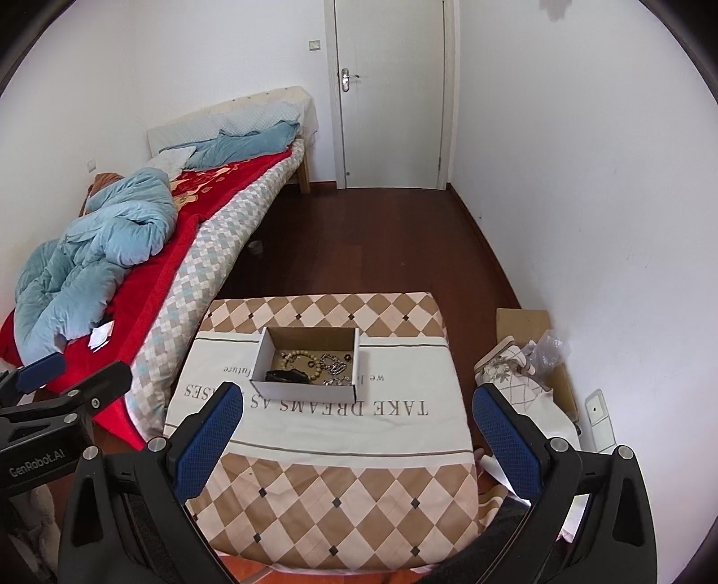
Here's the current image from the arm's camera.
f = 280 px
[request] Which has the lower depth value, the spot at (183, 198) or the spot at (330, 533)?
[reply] spot at (330, 533)
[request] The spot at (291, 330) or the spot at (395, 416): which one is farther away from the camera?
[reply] spot at (291, 330)
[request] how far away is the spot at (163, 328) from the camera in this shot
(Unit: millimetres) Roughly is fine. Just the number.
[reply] 587
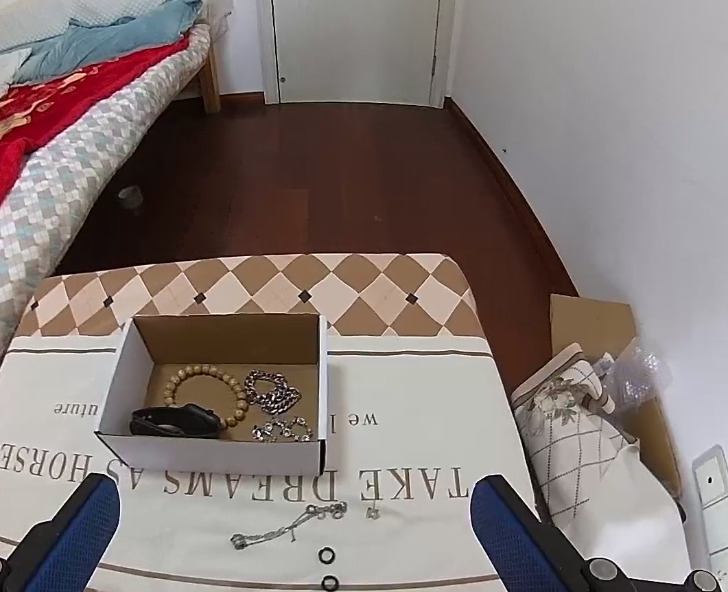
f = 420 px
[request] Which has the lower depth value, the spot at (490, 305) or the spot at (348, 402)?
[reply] spot at (348, 402)
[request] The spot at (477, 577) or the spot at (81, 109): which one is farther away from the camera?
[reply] spot at (81, 109)
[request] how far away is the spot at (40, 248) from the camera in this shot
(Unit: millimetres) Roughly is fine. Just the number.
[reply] 541
